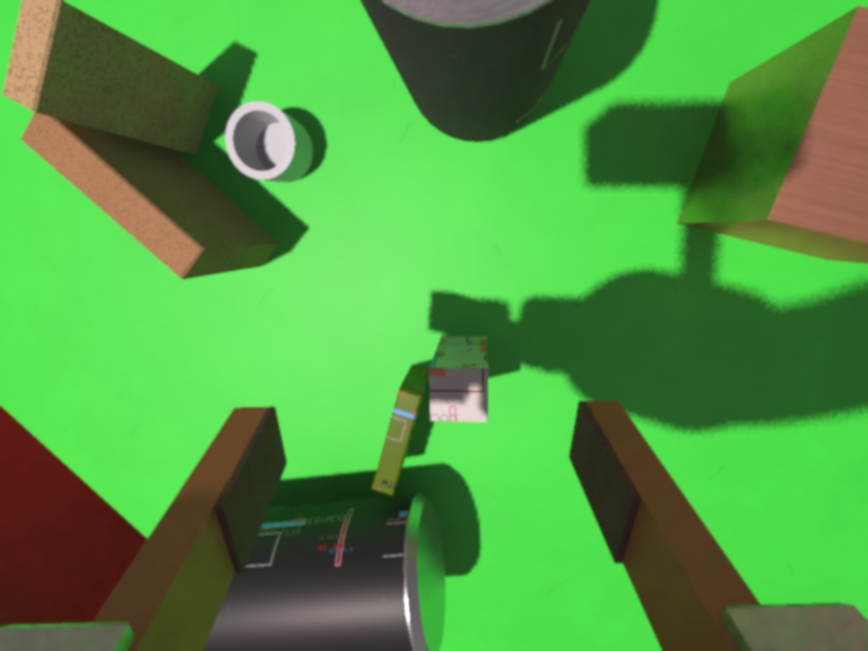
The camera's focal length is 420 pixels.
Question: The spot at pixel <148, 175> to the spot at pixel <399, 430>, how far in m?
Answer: 0.152 m

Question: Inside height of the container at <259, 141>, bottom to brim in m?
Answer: 0.019 m

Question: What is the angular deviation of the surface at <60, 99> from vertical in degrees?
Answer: 0 degrees

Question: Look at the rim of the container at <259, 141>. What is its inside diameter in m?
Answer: 0.025 m

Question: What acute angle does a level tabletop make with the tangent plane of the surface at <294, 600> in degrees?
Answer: 30 degrees

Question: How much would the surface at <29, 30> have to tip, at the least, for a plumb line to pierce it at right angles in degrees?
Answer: 0 degrees

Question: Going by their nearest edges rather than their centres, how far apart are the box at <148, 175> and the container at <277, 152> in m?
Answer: 0.022 m

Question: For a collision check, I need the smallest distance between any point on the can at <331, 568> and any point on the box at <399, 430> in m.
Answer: 0.006 m

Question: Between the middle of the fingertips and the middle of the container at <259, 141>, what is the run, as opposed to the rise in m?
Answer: 0.125 m

